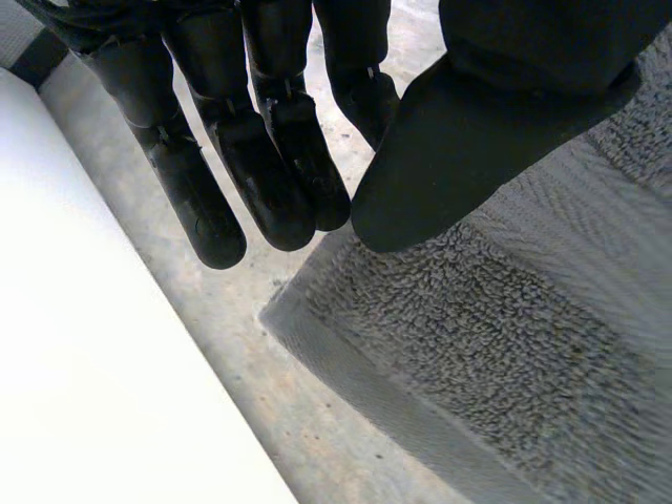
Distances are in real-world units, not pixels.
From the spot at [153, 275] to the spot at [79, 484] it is 15.6 inches.
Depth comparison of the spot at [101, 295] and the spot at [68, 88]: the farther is the spot at [68, 88].
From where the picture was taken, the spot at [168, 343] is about 23.6 inches away.
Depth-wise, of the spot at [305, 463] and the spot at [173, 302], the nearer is the spot at [305, 463].
